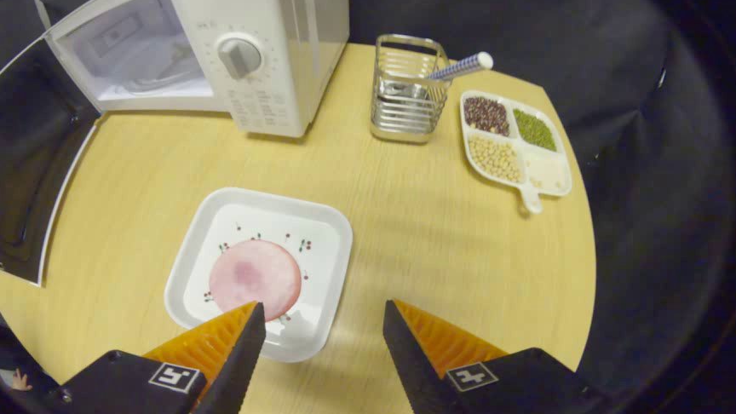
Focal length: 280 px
Estimate the camera's range to the round pink slice near <254, 278>. Answer in centimeters. Tell me briefly.
Answer: Its depth is about 21.6 cm.
i need the depth for the wooden table near <449, 245>
Answer in centimeters. Tell me briefly.
Answer: 26.4 cm or so.
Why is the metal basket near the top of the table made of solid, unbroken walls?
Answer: It isn't; the metal basket has open, slatted sides.
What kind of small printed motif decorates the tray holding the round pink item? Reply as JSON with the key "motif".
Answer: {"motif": "small red fruits with green leaves"}
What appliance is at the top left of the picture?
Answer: A white microwave with its door open
Please tell me the depth of the square white plate near <325, 228> as seen from the camera. Answer in centimeters. Tell me briefly.
Answer: Estimated at 25.5 cm.
